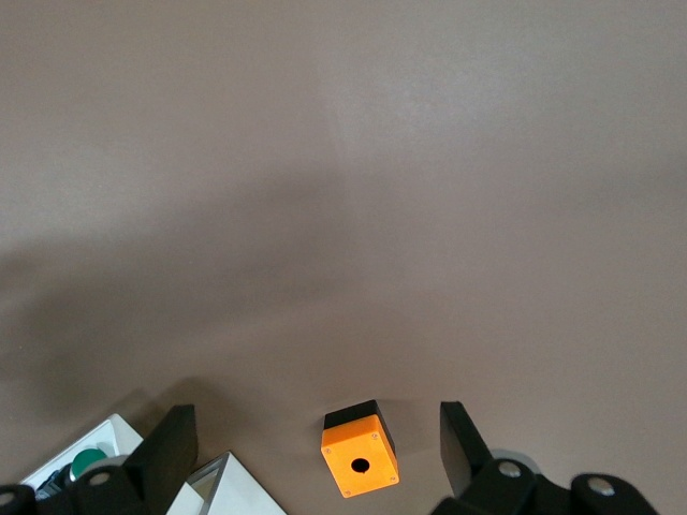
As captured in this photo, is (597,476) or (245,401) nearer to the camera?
(597,476)

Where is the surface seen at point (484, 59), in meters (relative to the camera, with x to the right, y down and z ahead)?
(0.143, -0.207, 0.427)

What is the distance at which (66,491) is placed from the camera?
0.10m

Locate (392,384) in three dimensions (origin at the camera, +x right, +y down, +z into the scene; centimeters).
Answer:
(5.8, 15.8, 52.3)

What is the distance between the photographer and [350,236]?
47.6 centimetres

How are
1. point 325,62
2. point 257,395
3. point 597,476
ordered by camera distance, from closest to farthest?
point 597,476 → point 325,62 → point 257,395

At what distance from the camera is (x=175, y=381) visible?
1.725ft

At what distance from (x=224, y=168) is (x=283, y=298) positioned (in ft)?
0.54

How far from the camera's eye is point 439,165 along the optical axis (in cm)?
45.5

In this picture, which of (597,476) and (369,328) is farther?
(369,328)

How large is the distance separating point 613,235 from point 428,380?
0.27 metres

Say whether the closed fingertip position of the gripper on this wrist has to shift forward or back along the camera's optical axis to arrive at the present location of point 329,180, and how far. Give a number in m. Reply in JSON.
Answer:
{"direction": "forward", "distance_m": 0.298}

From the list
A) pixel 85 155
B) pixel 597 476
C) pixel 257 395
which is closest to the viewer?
pixel 597 476

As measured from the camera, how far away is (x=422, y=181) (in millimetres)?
460

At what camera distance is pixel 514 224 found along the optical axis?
1.538 ft

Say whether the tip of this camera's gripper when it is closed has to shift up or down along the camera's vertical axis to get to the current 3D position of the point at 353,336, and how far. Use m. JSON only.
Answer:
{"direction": "down", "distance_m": 0.034}

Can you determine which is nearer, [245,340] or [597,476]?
[597,476]

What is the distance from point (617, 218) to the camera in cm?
46.4

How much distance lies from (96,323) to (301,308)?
0.25 metres

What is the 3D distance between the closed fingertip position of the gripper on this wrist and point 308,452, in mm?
439

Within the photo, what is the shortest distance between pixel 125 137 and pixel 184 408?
1.337ft

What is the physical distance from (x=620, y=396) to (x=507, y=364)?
156 mm

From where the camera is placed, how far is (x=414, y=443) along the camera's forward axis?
1.784ft

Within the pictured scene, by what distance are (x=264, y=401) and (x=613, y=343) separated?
440 millimetres

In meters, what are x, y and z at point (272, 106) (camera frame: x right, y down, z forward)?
(-0.079, -0.163, 0.443)

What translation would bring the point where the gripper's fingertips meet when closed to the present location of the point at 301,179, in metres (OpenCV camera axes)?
(-0.039, -0.148, 0.298)

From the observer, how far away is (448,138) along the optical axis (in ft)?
1.47
